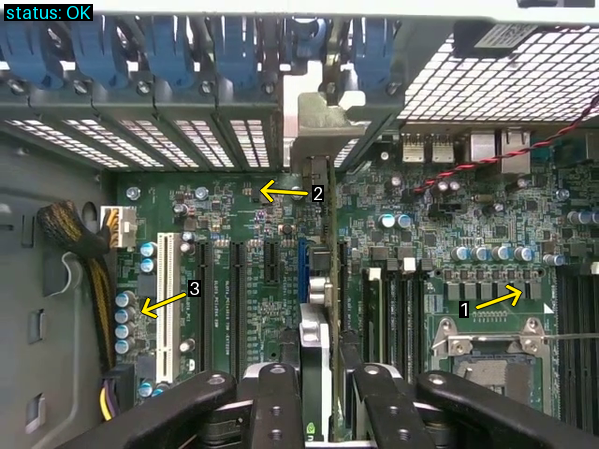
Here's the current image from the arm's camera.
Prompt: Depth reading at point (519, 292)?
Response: 22.7 centimetres

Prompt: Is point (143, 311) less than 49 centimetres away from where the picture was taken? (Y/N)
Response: Y

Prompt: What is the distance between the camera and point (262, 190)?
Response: 23.0 centimetres

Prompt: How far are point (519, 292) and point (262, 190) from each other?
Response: 17.2 centimetres

